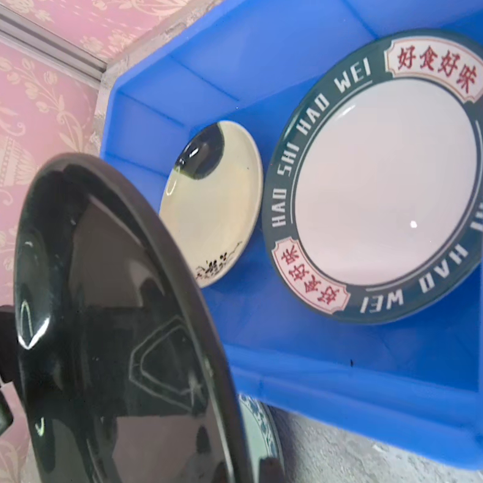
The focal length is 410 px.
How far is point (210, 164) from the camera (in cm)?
40.7
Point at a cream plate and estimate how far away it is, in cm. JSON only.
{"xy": [209, 209], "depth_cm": 40.2}
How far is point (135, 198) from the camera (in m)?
0.103
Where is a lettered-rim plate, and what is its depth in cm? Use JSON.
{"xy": [438, 56], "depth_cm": 25.0}
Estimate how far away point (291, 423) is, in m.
0.303
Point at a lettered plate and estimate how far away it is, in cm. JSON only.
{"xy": [372, 217], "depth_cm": 26.4}
